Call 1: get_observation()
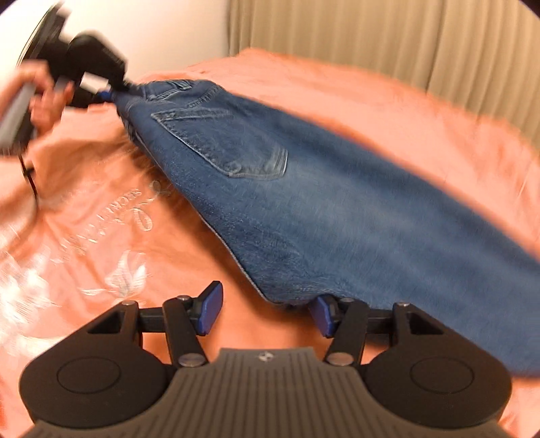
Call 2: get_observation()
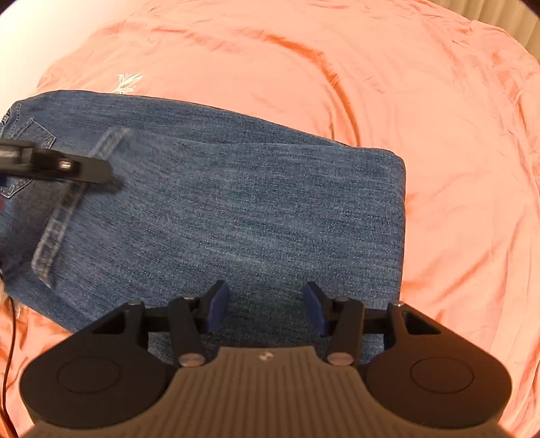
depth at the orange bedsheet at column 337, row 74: 9.9 inches
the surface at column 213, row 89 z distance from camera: 9.6 inches
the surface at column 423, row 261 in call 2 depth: 7.4 inches
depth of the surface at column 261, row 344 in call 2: 5.4 inches
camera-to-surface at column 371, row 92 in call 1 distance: 20.5 inches
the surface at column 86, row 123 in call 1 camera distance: 11.1 inches
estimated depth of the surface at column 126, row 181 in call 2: 7.8 inches
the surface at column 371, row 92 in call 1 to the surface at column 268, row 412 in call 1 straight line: 26.0 inches
